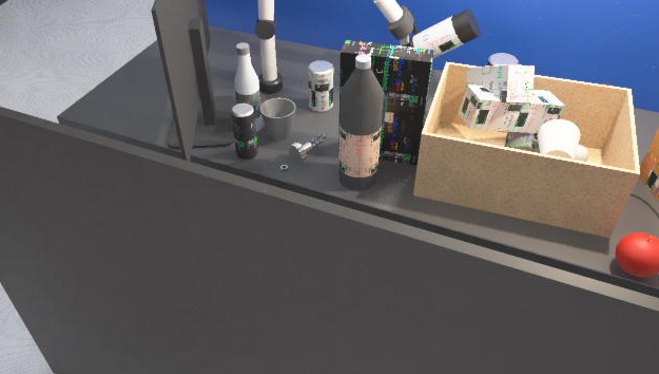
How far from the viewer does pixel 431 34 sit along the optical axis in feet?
4.861

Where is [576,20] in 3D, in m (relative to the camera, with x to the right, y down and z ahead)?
(0.643, -0.434, 1.542)

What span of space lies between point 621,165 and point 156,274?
0.962 metres

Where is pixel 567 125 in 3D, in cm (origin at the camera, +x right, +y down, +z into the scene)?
(49.5, -12.9, 123.2)

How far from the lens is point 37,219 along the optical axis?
1182mm

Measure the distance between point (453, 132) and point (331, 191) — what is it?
1.232ft

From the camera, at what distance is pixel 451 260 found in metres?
0.774

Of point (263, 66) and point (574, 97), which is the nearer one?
point (574, 97)

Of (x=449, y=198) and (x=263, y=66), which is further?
(x=263, y=66)

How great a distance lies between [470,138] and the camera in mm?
1443

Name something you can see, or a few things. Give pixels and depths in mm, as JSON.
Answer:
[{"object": "cup", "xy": [559, 138], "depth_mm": 1209}, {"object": "can", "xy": [321, 86], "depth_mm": 1476}, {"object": "bolt", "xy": [301, 151], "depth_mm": 1345}, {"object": "box", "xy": [507, 114], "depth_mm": 1257}]

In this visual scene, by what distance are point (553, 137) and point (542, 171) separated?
4.21 inches

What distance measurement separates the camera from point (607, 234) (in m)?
1.199

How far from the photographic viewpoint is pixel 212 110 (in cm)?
144.7

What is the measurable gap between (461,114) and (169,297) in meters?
0.743

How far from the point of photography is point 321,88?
148.0 cm

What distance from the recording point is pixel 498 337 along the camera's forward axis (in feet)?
2.741

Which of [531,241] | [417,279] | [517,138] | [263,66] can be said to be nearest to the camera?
[417,279]
